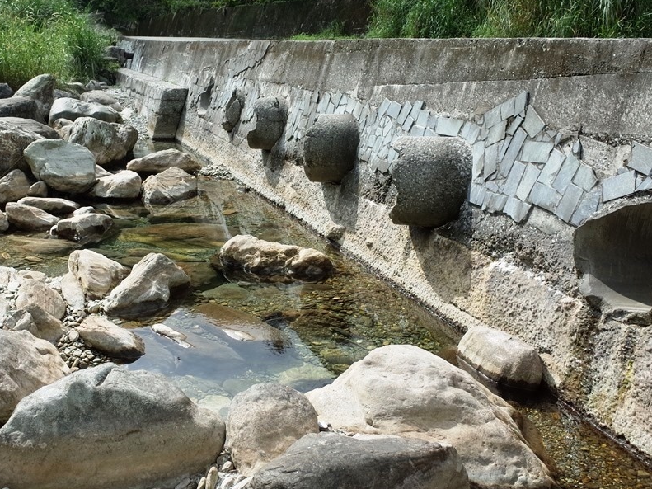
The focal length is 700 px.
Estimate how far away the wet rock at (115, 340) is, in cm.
368.0
